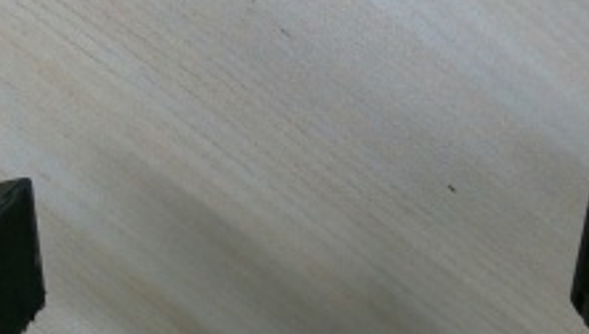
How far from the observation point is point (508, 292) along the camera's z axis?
13.6 centimetres

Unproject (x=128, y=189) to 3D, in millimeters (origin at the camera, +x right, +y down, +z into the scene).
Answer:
(-37, 5, 126)

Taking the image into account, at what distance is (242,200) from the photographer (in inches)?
5.07

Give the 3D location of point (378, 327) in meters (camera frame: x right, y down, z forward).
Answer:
(0.019, 0.036, 0.131)

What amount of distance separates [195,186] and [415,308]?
0.186 feet

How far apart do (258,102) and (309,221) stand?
0.029 metres

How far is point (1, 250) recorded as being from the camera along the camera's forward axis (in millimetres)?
76

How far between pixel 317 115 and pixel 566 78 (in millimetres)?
60

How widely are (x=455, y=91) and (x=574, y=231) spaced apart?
0.043 m

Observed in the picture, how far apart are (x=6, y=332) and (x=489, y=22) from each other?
0.393 feet

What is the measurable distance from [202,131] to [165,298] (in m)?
0.038

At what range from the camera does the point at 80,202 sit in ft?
0.407

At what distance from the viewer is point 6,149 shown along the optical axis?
0.401 ft

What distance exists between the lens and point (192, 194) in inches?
5.01

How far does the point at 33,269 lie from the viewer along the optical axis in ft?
0.282

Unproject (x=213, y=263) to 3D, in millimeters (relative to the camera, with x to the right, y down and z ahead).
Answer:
(-18, 21, 127)

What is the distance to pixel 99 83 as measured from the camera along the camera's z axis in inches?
4.95

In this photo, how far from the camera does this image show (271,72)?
0.131 m
